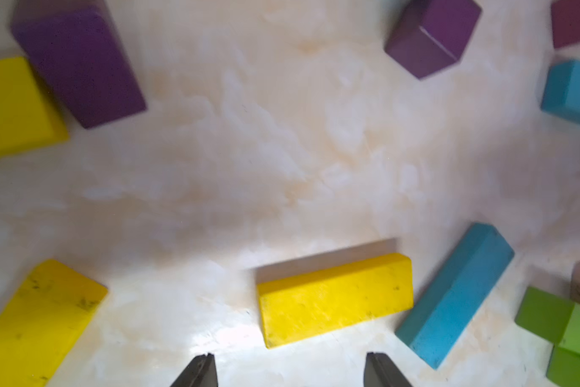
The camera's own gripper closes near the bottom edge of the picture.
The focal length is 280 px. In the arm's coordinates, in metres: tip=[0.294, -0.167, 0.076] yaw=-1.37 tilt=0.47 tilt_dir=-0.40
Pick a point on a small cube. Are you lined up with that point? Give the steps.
Small cube: pixel (435, 26)
Where the gripper would land: (260, 308)
Offset right in the image ≈ 0.085 m
Offset up in the image ≈ 0.130 m
Image right, in the arm's axes = (cos(yaw), sin(yaw)) = (cos(-1.37), sin(-1.37)) = (0.199, -0.980)
Image up, in the arm's axes = (-sin(yaw), cos(yaw)) = (0.980, 0.199)
Move = offset right * image right + offset up * image up = 0.085 * (0.199, -0.980) + 0.130 * (0.980, 0.199) = (0.144, -0.057) m
Target = tip + move = (0.294, -0.167) + (0.144, -0.057) = (0.438, -0.224) m
Distance to move = sqrt(0.144^2 + (-0.057)^2) = 0.155 m
Lined up (within 0.02 m)? 0.155 >= 0.02, so no
